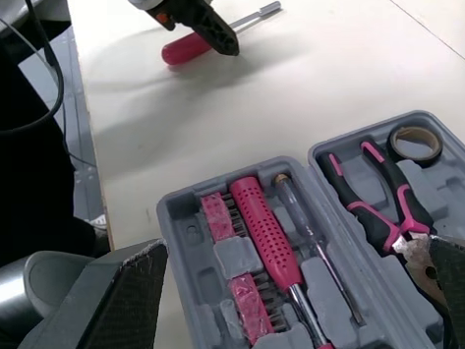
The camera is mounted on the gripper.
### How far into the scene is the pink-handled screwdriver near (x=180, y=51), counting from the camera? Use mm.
~429 millimetres

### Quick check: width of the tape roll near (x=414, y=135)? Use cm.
~4.3 centimetres

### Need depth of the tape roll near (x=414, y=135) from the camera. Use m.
~0.330 metres

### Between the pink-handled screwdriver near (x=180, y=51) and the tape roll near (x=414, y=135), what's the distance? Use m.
~0.271 metres

